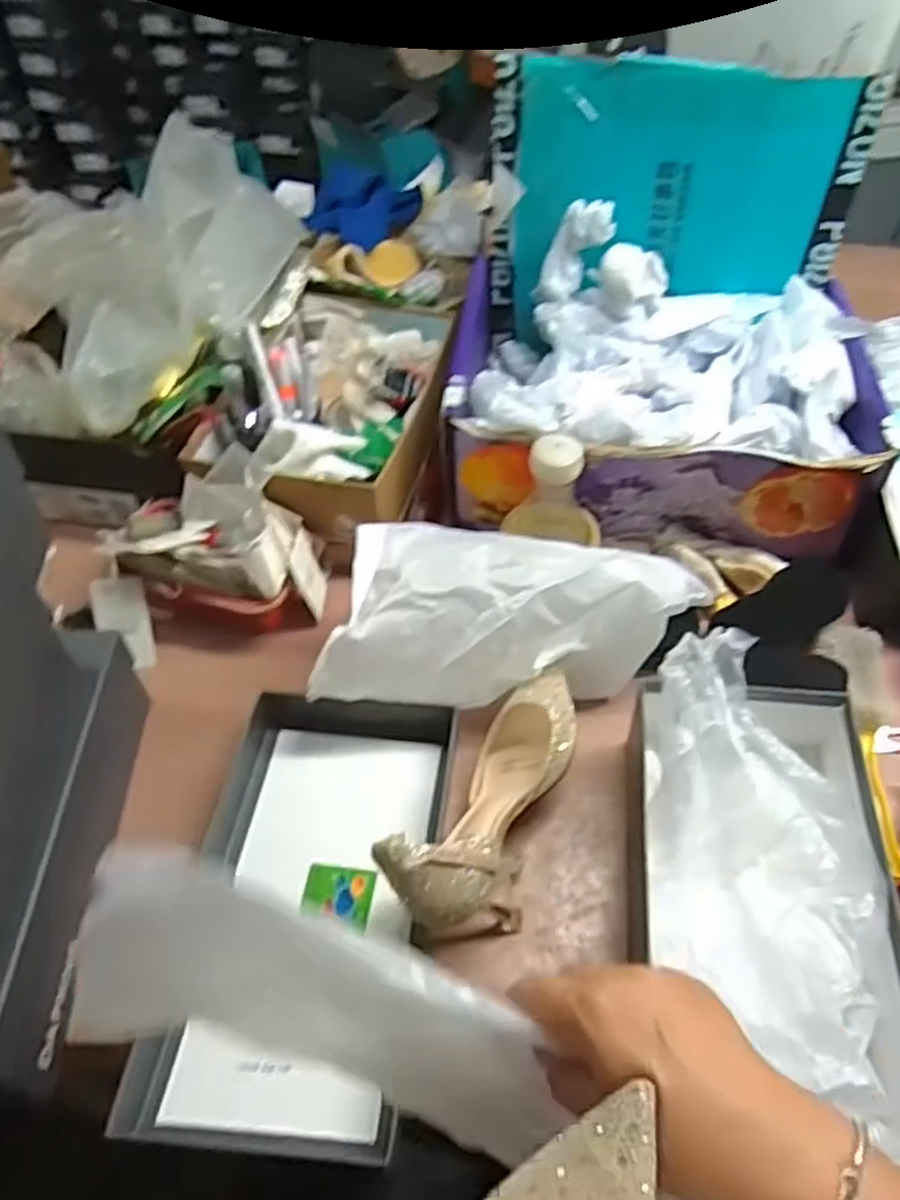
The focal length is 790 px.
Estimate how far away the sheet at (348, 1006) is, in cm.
37.0
